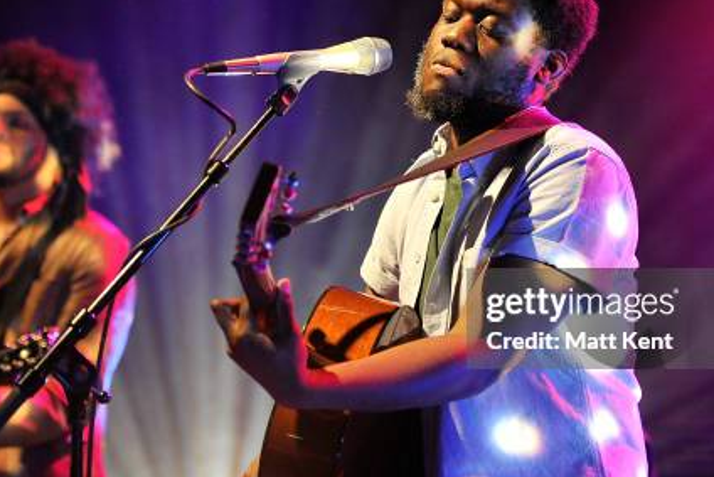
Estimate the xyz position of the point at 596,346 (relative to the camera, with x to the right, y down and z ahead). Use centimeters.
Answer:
(55, 24, 251)

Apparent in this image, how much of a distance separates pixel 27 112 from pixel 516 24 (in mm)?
3151

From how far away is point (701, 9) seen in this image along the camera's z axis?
18.0 feet

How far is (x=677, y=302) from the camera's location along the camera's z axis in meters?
5.11

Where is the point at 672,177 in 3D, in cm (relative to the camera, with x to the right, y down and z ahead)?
(158, -30, 551)

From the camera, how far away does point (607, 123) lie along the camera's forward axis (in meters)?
5.59

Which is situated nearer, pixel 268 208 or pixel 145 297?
pixel 268 208

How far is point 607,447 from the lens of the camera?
8.15ft

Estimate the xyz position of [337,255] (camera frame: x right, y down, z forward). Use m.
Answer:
(-0.10, 0.09, 5.85)

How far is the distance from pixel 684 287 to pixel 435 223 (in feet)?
9.18

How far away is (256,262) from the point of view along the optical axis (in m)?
2.02

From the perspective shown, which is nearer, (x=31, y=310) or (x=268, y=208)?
(x=268, y=208)

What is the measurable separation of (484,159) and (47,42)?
13.4 feet

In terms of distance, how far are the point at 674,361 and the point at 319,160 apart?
2099 mm

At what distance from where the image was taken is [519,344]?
2.31 m

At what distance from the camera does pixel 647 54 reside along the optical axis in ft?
18.2

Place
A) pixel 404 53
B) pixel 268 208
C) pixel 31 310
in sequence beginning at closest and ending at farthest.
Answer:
pixel 268 208 → pixel 31 310 → pixel 404 53

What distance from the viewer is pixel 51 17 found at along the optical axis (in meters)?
6.18

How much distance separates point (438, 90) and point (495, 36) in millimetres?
205

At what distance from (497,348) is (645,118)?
11.6ft

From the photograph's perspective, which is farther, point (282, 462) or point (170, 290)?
point (170, 290)

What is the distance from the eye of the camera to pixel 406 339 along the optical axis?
8.35 ft

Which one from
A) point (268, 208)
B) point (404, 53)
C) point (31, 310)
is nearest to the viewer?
point (268, 208)
